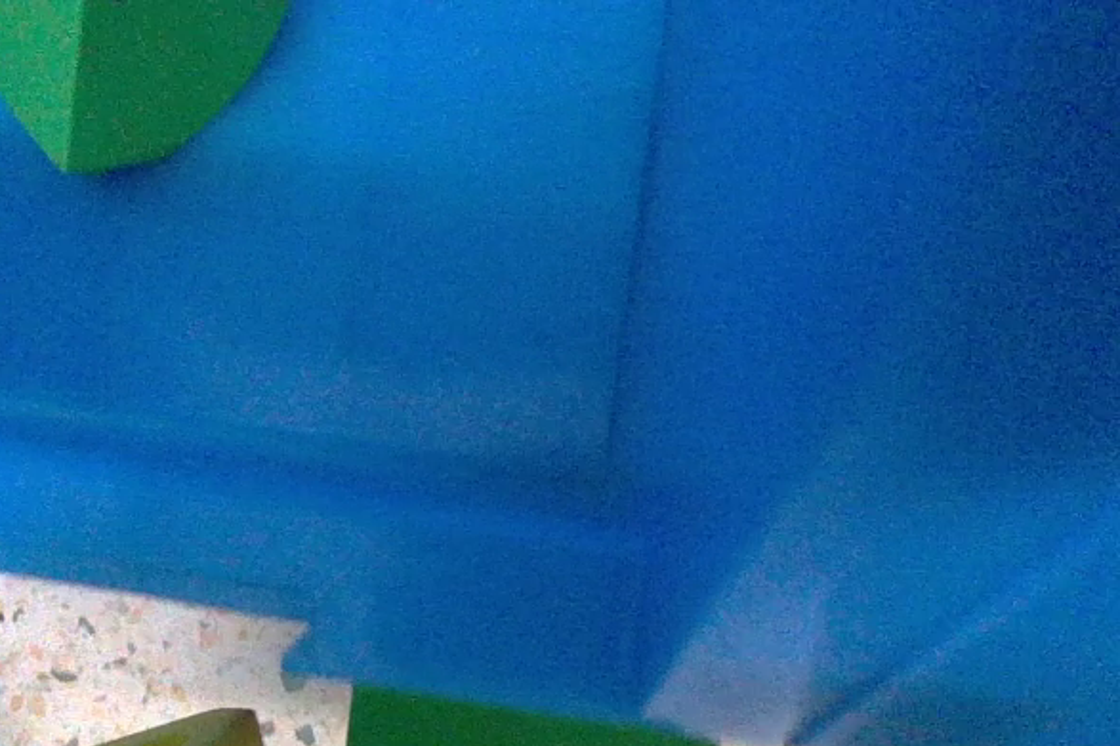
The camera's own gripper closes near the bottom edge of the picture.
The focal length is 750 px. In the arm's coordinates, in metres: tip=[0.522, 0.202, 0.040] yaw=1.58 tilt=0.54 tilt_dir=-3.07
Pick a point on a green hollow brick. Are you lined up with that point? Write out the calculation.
Green hollow brick: at (113, 81)
Where the gripper would land: (523, 743)
Offset right in the picture ≈ -0.053 m
Offset up in the picture ≈ 0.086 m
Picture right, in the arm's axes = (cos(yaw), sin(yaw)) = (cos(1.58), sin(1.58)) = (-0.009, 1.000)
Picture up, in the arm's axes = (-sin(yaw), cos(yaw)) = (-1.000, -0.009)
Move = offset right * picture right + offset up * picture up = -0.053 * (-0.009, 1.000) + 0.086 * (-1.000, -0.009) = (-0.086, -0.054) m
Goal = tip + move = (0.522, 0.202) + (-0.086, -0.054) = (0.436, 0.148) m
Distance to move = sqrt((-0.086)^2 + (-0.054)^2) = 0.102 m
Lined up (within 0.02 m)? 0.102 >= 0.02, so no
